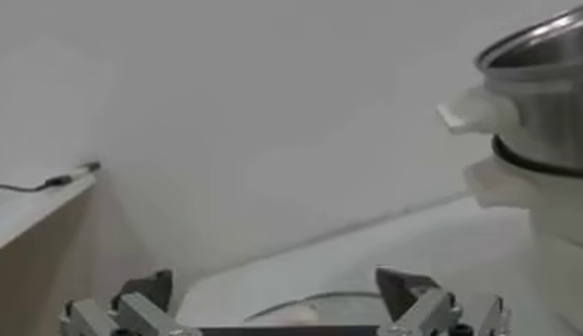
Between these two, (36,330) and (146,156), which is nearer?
(146,156)

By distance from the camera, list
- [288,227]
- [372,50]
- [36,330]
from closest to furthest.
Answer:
[372,50]
[288,227]
[36,330]

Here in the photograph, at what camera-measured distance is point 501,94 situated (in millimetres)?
359

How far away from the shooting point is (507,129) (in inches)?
14.28

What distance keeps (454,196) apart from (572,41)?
0.968 feet

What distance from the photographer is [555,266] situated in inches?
15.13

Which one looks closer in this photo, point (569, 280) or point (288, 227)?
point (569, 280)

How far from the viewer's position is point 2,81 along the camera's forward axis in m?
0.72

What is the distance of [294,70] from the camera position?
699mm

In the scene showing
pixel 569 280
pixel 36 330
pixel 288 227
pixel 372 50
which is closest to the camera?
pixel 569 280

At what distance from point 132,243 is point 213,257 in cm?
12.8

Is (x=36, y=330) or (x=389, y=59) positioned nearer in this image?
(x=389, y=59)

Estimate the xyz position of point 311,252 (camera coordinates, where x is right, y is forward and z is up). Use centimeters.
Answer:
(2.6, 72.0, -11.8)

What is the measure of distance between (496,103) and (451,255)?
269mm

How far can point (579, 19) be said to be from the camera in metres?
0.48

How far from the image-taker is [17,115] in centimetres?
73.1

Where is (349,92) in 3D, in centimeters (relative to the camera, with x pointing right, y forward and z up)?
(7.6, 70.4, 10.3)

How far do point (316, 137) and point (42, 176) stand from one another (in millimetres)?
419

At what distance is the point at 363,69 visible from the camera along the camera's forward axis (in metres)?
0.70

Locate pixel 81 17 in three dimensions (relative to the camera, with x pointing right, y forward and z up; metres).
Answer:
(-0.296, 0.691, 0.211)

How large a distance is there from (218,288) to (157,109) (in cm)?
26.6

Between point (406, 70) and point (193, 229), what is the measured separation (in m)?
0.38

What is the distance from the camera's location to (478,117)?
14.35 inches
